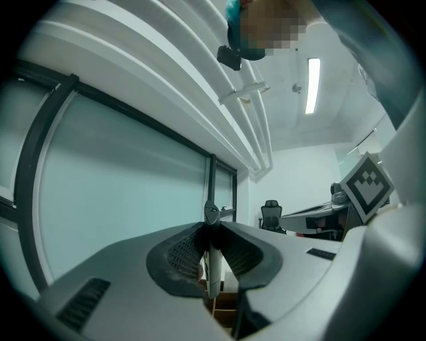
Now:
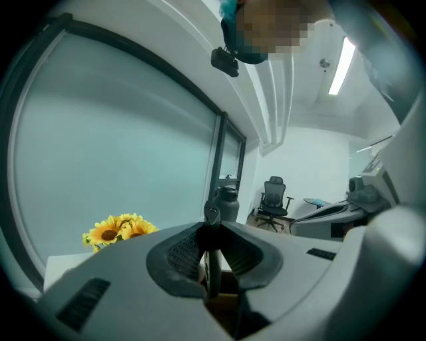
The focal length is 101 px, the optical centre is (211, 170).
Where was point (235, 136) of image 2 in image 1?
[226, 171]
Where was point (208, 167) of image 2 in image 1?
[203, 203]
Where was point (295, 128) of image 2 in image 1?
[282, 150]
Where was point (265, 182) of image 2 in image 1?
[262, 207]
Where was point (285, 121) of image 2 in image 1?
[268, 147]
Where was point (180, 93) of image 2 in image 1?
[173, 146]
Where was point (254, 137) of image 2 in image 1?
[244, 168]
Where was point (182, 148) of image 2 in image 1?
[178, 192]
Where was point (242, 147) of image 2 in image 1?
[234, 179]
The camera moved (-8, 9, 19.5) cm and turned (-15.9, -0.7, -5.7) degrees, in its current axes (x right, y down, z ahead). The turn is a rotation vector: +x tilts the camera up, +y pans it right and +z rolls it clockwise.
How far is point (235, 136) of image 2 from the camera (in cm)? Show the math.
In image 1: (226, 171)
Lens distortion: small
Without the rotation = (226, 171) rotated by (15.9, 0.7, 5.7) degrees = (229, 144)
Disparity in y = 144 - 136 = 8 px, too small to triangulate
Estimated depth ~ 162.8 cm
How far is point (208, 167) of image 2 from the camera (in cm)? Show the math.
In image 1: (203, 203)
Lens distortion: small
Without the rotation = (203, 203) rotated by (15.9, 0.7, 5.7) degrees = (203, 173)
Disparity in y = 173 - 167 = 6 px, too small to triangulate
Estimated depth ~ 116.1 cm
